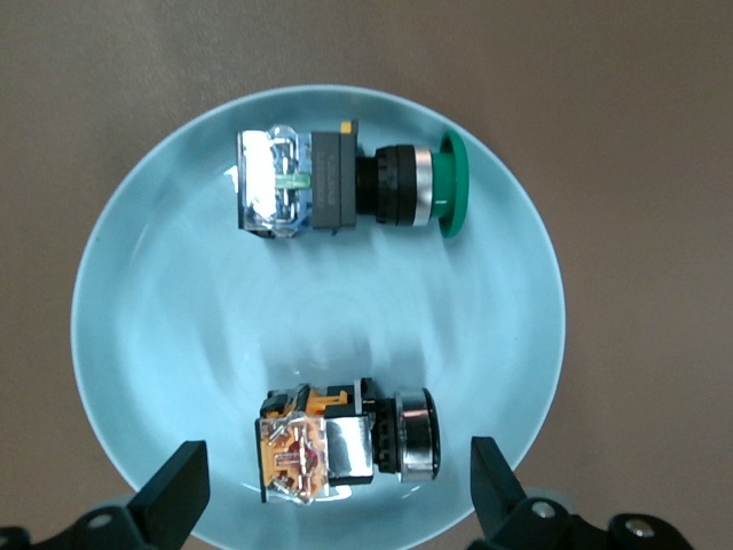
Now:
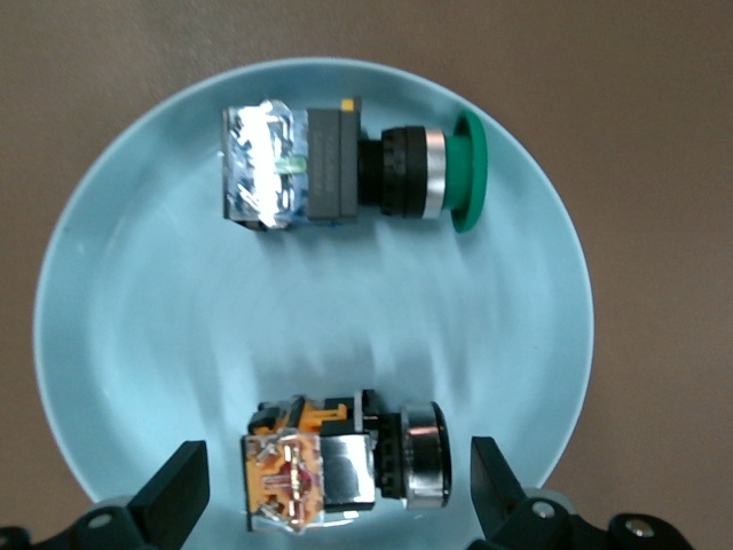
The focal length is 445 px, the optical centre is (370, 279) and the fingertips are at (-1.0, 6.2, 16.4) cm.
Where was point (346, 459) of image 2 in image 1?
[347, 438]
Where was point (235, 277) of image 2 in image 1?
[246, 279]
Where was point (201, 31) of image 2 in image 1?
[212, 58]
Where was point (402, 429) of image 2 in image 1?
[397, 412]
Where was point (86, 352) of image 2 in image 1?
[115, 346]
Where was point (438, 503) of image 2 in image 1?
[428, 476]
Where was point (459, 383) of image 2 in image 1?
[448, 371]
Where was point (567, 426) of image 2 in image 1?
[543, 409]
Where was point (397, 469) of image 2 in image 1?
[393, 446]
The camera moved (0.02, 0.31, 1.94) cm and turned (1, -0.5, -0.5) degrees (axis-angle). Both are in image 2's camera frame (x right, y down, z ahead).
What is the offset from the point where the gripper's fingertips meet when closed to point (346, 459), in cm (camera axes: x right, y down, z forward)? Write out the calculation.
Match in image 1: (347, 438)
Lens distortion: small, but the parallax is too slight for a reliable depth
Depth by eye ≈ 14.4 cm
Right of the camera = (x - centre x) · depth / focal length = (346 - 370) · 14.4 / 445 = -0.8 cm
Down from the camera = (y - centre y) · depth / focal length = (459 - 279) · 14.4 / 445 = 5.8 cm
From the fingertips = (right, down, depth) - fingertips = (-0.8, 5.8, 14.4) - (-1.0, 6.2, 16.4) = (0.2, -0.4, -2.0) cm
Between the fingers? yes
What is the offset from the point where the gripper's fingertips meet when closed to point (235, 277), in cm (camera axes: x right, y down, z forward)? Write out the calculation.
Match in image 1: (246, 279)
Lens distortion: small
With the camera's turn undone = (246, 279) rotated by (-1, 0.5, 0.5) degrees = (250, 286)
Parallax in x = 250 - 235 = 15 px
Pixels from centre = 250 - 370 = -120 px
Depth = (focal length · move right - pixels from centre · move ahead) / parallax = (445 · 0.02 - (-120) · 1.94) / 15 = (8.9 - (-232.8)) / 15 = 241.7 / 15 = 16.1 cm
Right of the camera = (x - centre x) · depth / focal length = (235 - 370) · 16.1 / 445 = -4.9 cm
Down from the camera = (y - centre y) · depth / focal length = (277 - 279) · 16.1 / 445 = -0.1 cm
From the fingertips = (right, down, depth) - fingertips = (-4.9, -0.1, 16.1) - (-1.0, 6.2, 16.4) = (-3.9, -6.3, -0.3) cm
Between the fingers? no
